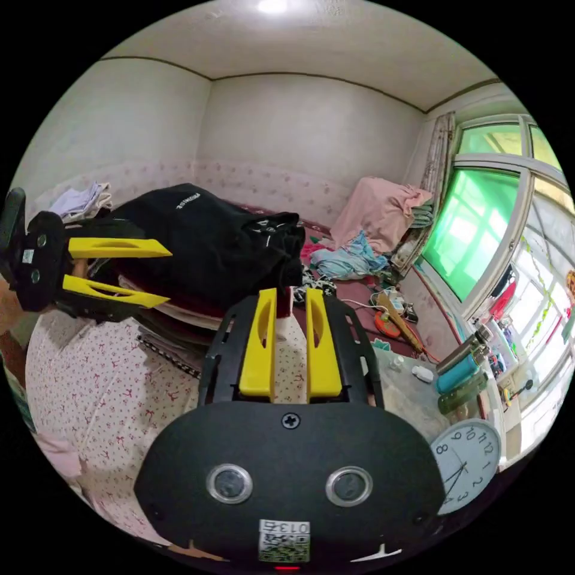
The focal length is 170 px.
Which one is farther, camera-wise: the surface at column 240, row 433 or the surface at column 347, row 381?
The farther one is the surface at column 347, row 381.
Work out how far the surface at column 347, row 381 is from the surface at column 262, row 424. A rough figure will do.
~0.04 m
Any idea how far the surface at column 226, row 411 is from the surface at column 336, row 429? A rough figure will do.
Just about 0.04 m.
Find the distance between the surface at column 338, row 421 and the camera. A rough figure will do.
0.04 m.
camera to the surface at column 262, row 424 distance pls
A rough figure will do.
About 0.04 m.
